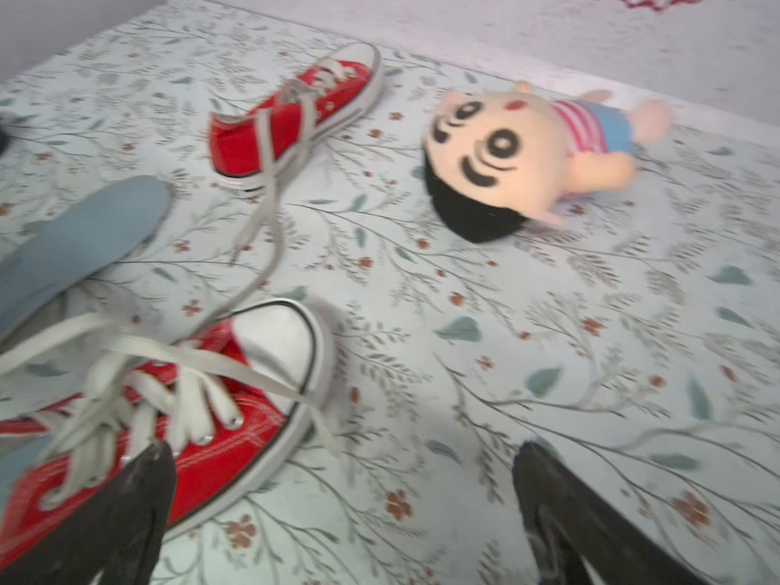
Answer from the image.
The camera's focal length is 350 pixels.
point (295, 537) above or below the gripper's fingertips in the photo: below
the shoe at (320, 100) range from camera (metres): 0.354
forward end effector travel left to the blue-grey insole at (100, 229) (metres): 0.230
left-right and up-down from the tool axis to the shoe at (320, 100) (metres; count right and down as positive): [-0.029, -0.066]
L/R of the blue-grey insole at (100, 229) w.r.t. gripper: left
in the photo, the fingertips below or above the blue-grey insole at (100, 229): below
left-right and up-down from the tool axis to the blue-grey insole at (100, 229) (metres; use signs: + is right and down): [-0.223, 0.027]
